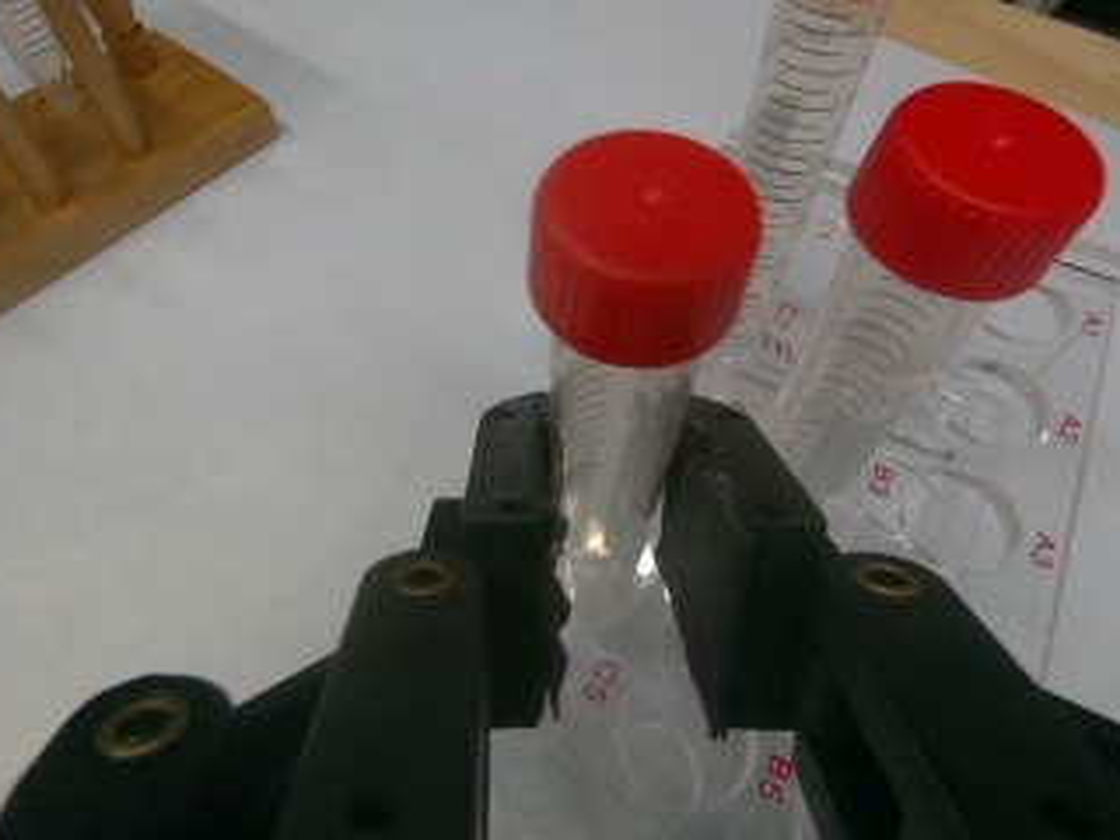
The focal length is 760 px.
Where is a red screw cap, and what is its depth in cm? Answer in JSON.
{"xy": [645, 218], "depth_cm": 5.2}
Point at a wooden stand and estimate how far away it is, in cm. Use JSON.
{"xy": [208, 124], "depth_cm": 24.8}
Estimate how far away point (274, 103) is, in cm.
27.9
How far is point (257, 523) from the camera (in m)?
0.189
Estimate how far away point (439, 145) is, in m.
0.266
